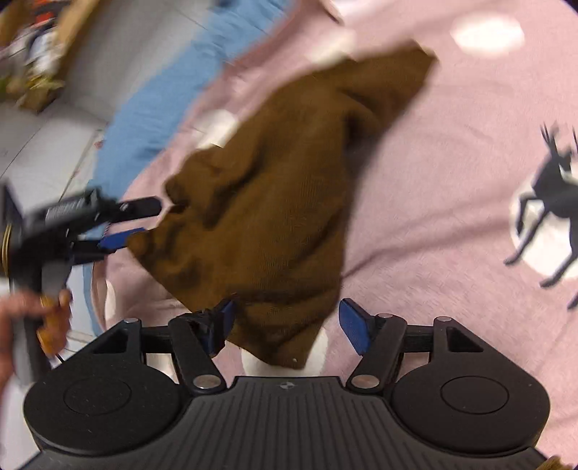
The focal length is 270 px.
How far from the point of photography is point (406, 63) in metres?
0.179

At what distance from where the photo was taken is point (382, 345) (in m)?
0.072

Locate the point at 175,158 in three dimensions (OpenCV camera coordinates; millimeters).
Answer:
(-173, -120, 367)

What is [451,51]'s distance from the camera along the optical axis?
0.154 metres

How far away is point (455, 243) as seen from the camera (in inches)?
4.90

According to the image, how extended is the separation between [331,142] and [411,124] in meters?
0.064

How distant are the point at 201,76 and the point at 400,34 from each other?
34.5 centimetres

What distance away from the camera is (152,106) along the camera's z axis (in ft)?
1.304

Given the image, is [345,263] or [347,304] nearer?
[347,304]

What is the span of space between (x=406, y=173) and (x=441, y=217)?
0.038 m

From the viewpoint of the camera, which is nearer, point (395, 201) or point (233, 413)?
point (233, 413)

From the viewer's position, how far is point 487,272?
0.356 ft

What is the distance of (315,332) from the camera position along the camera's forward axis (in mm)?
169

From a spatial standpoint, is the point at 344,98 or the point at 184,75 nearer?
the point at 344,98

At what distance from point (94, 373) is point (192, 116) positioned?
390mm

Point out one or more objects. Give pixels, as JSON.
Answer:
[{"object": "dark deer", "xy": [553, 195]}]

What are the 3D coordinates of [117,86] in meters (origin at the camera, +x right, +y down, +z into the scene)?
(-0.793, -0.692, 0.894)

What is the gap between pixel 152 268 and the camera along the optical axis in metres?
0.232
